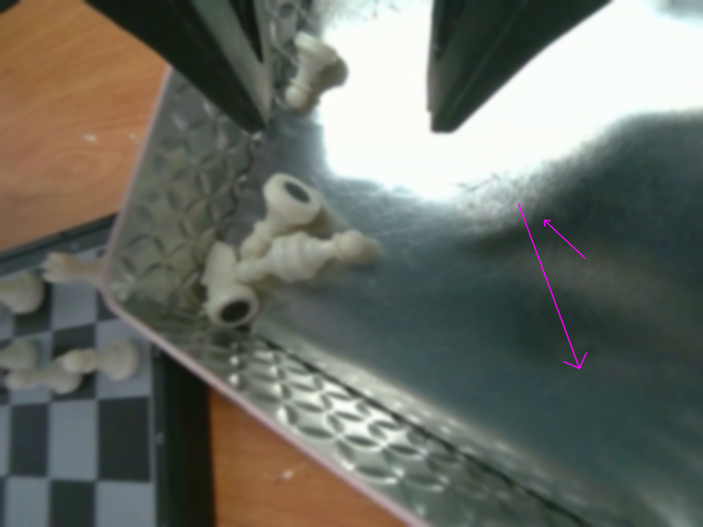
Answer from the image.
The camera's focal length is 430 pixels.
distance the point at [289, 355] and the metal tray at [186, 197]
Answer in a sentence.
Between the point at [289, 355] and the metal tray at [186, 197], the distance is 0.066 metres.
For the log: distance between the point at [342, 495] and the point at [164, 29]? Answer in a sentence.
A straight line from the point at [342, 495] to the point at [164, 29] would be 0.139 metres long.
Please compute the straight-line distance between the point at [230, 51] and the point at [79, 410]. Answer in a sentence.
The point at [79, 410] lies at a distance from the point at [230, 51] of about 0.176 metres.
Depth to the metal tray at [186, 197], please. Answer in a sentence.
In camera coordinates, the metal tray at [186, 197] has a depth of 0.149 metres.
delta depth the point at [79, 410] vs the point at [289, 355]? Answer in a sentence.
The depth offset of the point at [79, 410] relative to the point at [289, 355] is 0.029 metres.
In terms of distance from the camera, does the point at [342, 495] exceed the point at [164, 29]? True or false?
True
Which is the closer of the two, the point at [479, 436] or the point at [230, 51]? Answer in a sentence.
Of the point at [479, 436] and the point at [230, 51], the lower depth value goes to the point at [230, 51].
